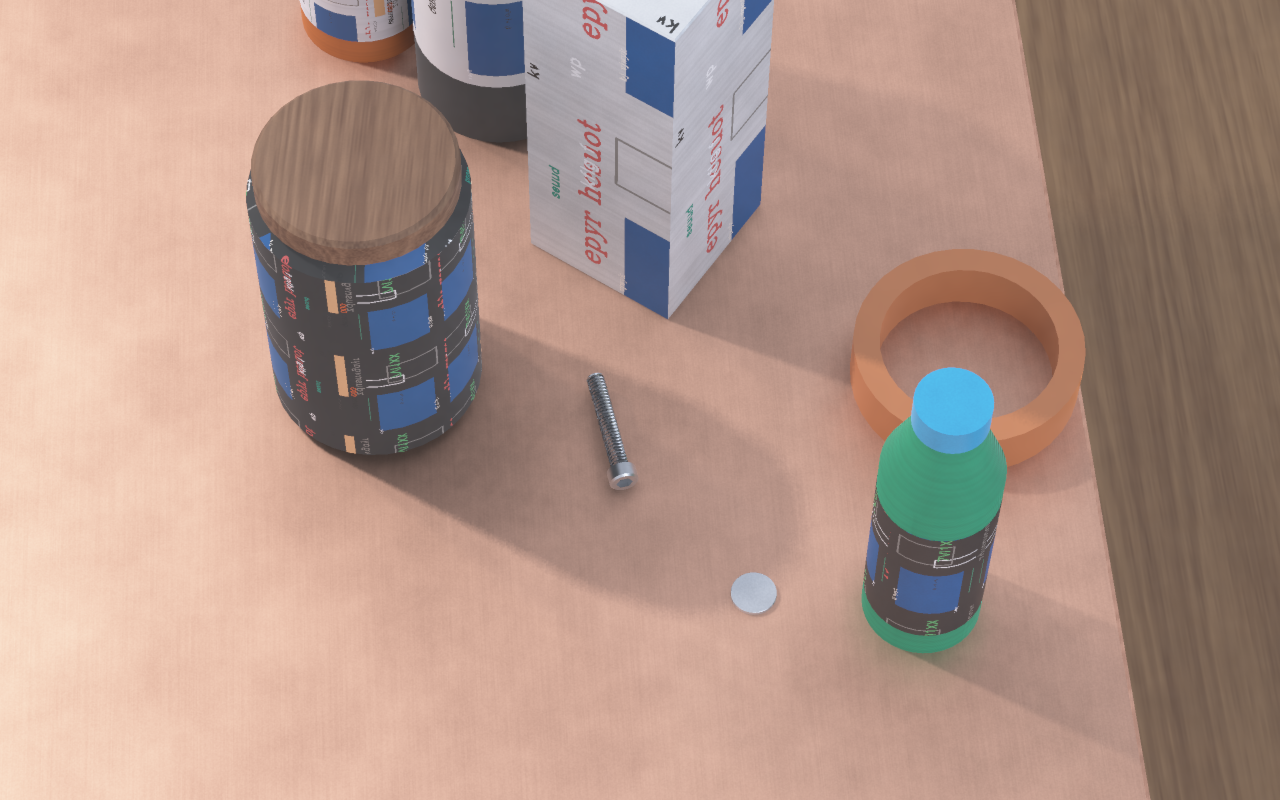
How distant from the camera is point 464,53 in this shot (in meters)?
1.421

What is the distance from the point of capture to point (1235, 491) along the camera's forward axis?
2.450 metres

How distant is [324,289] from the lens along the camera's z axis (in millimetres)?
1274

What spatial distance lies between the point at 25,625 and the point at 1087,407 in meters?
1.298

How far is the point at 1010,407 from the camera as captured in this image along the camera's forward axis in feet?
4.583

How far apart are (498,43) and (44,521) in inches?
11.07

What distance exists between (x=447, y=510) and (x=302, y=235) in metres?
0.163

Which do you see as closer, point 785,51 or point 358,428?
point 358,428

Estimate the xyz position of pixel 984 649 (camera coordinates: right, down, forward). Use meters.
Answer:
(0.140, 0.102, 1.334)

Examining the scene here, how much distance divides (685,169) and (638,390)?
0.109m

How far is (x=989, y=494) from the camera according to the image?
1244mm

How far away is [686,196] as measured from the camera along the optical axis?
135.9cm

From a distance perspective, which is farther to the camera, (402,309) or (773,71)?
(773,71)

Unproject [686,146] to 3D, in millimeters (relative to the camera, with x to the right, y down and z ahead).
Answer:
(19, -103, 1329)

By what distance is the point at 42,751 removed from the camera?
51.40 inches

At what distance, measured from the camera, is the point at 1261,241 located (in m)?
2.573

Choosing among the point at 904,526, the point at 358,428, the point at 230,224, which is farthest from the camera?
the point at 230,224
